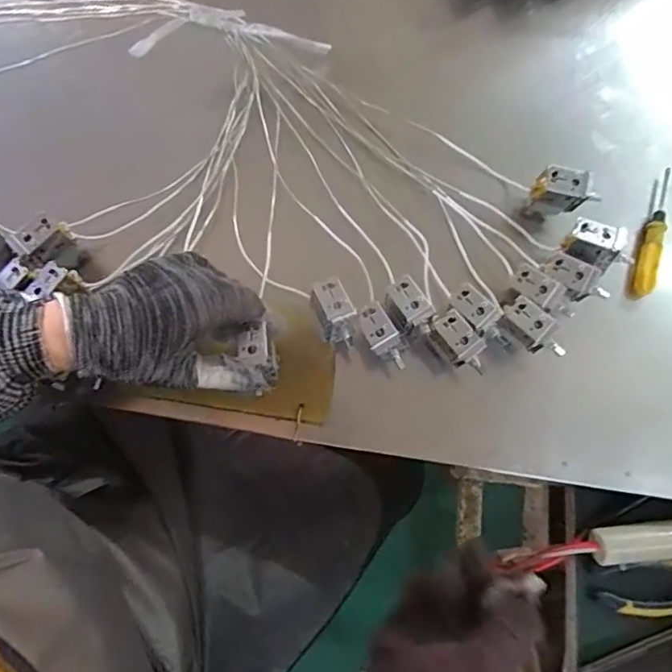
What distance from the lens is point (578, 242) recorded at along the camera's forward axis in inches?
17.14

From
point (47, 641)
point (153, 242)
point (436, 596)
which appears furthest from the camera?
point (153, 242)

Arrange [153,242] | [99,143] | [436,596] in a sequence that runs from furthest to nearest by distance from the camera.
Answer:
[99,143], [153,242], [436,596]

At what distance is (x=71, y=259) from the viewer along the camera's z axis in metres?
0.472

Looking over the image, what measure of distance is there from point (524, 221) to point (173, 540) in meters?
0.436

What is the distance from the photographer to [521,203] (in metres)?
0.500

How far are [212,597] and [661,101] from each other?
2.075 feet

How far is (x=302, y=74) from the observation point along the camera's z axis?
52.0 cm

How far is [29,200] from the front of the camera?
56.7 cm

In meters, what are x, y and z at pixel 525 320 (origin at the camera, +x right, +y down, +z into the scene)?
(0.147, -0.013, 0.419)

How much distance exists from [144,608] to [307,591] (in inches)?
6.96

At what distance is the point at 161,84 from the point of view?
50.7 cm

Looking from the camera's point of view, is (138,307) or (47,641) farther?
(138,307)

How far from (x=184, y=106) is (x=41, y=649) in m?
0.469

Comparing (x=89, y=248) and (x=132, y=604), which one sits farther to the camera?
(x=89, y=248)

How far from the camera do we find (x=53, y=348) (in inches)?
13.87

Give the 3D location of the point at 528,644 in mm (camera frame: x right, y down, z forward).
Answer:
(126, 201, 362)

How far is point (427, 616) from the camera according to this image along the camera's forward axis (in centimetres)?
40.6

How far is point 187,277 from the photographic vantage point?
39.0 centimetres

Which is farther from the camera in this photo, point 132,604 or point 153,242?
point 153,242

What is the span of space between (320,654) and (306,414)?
543 mm

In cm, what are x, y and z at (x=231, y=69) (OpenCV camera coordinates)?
(-10.1, -25.7, 51.1)

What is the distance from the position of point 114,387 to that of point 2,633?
0.273 meters
